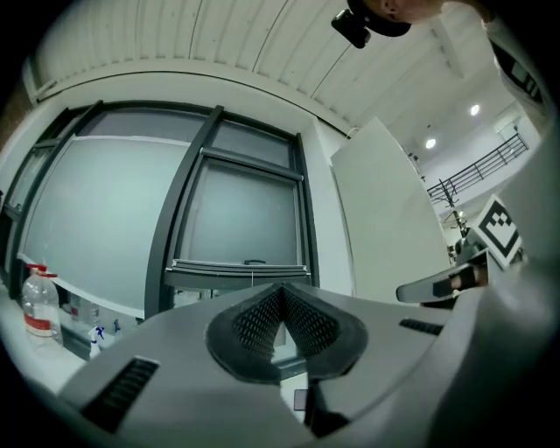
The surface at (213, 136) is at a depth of 40.4 in.
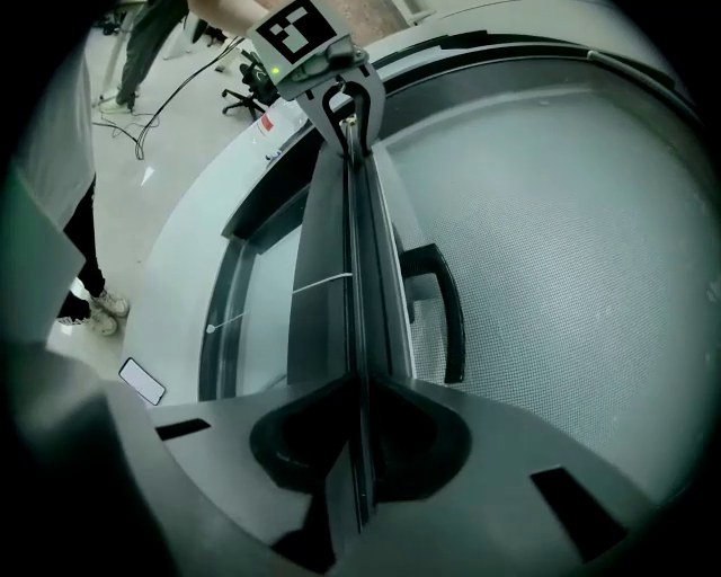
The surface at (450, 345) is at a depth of 4.9 in.
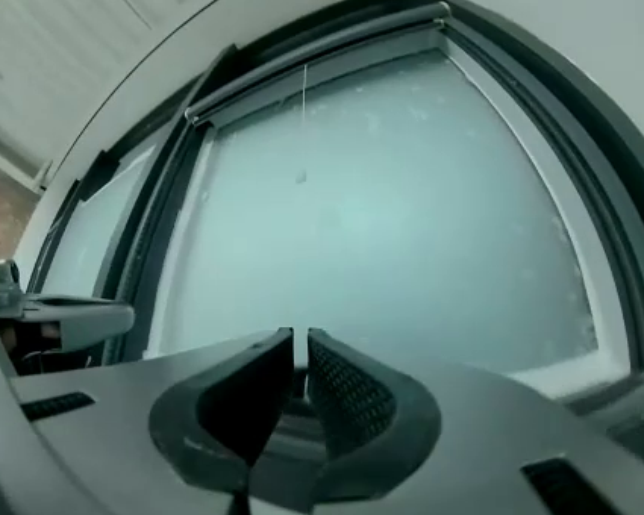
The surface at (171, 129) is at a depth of 22.1 in.
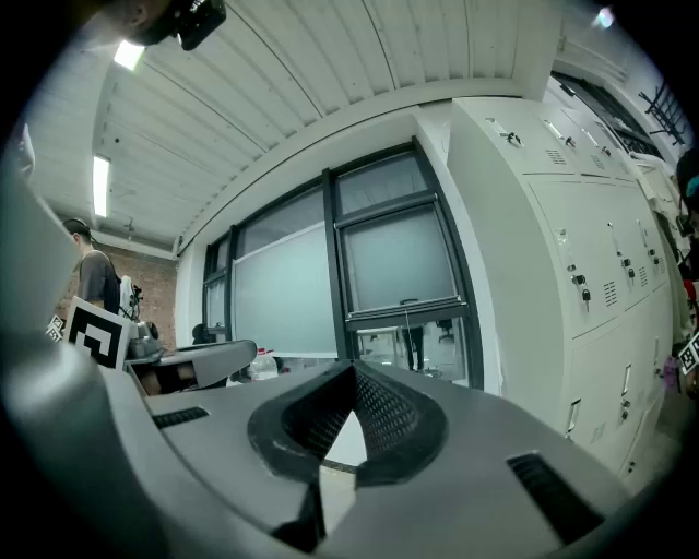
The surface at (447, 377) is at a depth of 40.4 in.
